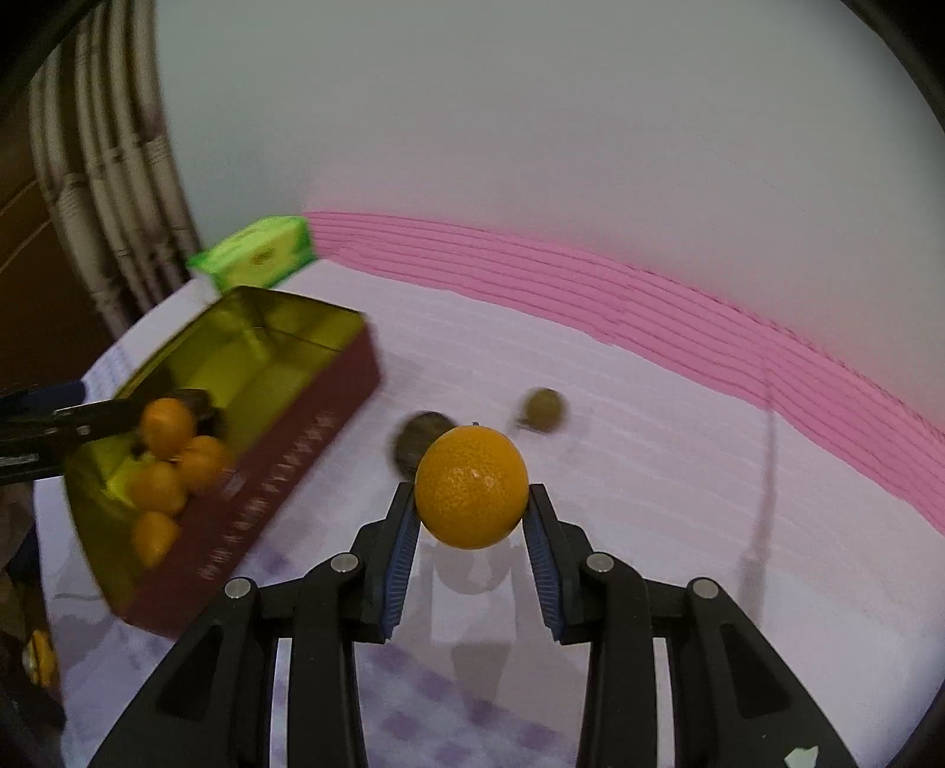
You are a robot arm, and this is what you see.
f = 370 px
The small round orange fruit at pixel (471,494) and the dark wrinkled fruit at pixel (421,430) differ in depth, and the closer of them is the small round orange fruit.
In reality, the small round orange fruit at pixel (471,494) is 1.3 inches wide.
